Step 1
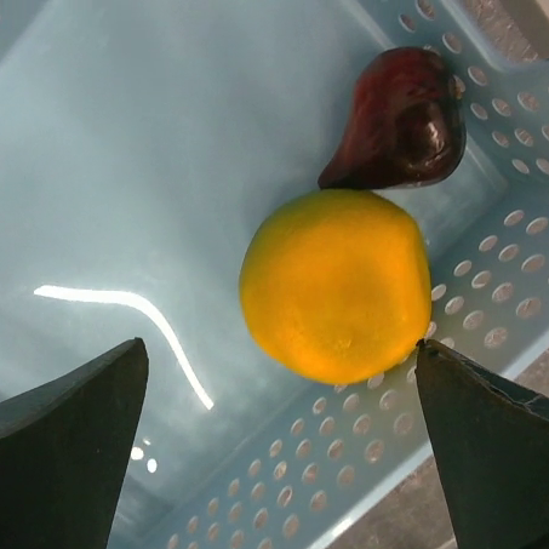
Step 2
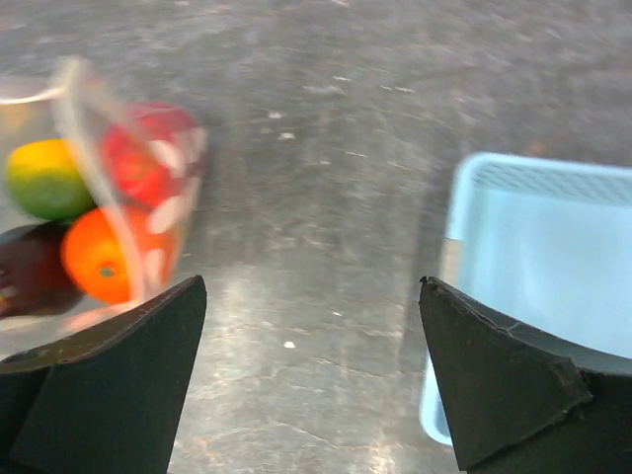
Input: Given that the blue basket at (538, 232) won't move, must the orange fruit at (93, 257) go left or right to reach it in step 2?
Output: right
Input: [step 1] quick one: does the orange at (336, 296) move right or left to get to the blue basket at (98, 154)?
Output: left
